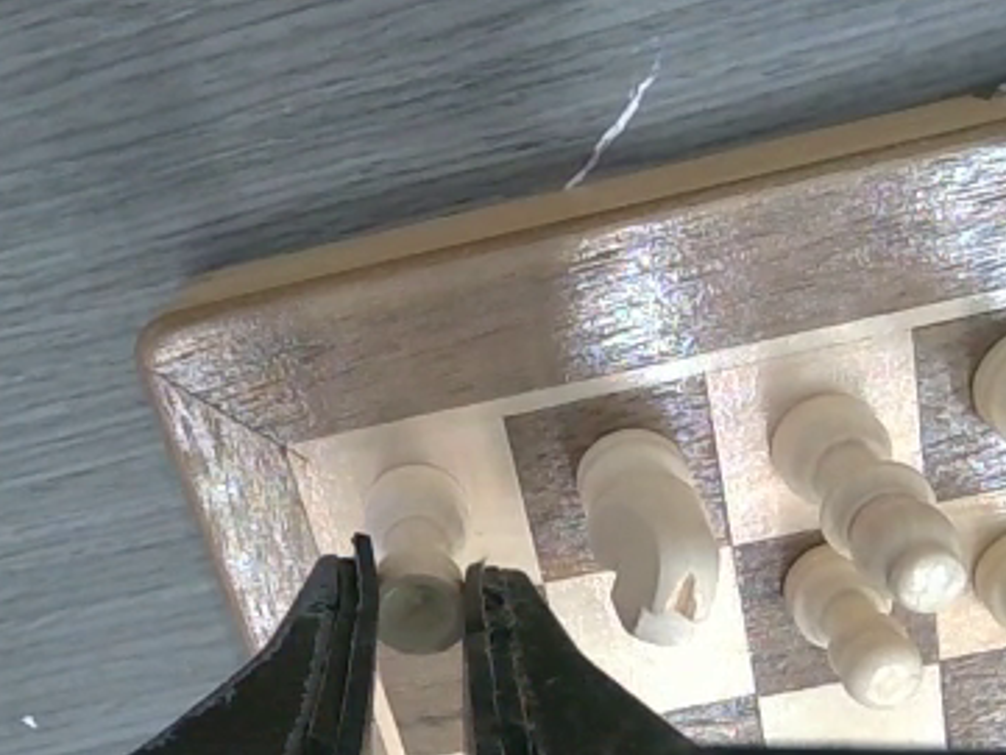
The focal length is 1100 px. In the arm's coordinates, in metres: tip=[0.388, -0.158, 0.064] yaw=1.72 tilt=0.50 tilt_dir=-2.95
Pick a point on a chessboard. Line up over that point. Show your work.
Chessboard: at (681, 302)
Going straight down, the gripper lands at: (426, 588)
Offset right in the picture ≈ 0.036 m
Offset up in the picture ≈ 0.035 m
Picture right, in the arm's axes = (cos(yaw), sin(yaw)) = (cos(1.72), sin(1.72)) = (-0.149, 0.989)
Picture up, in the arm's axes = (-sin(yaw), cos(yaw)) = (-0.989, -0.149)
Move = offset right × picture right + offset up × picture up = 0.036 × (-0.149, 0.989) + 0.035 × (-0.989, -0.149) = (-0.040, 0.030) m
New position = tip + move = (0.388, -0.158) + (-0.040, 0.030) = (0.348, -0.128) m
Length of the move = √((-0.040)² + 0.030²) = 0.050 m
Lined up before moving (within 0.02 m)? 0.050 ≥ 0.02, so no
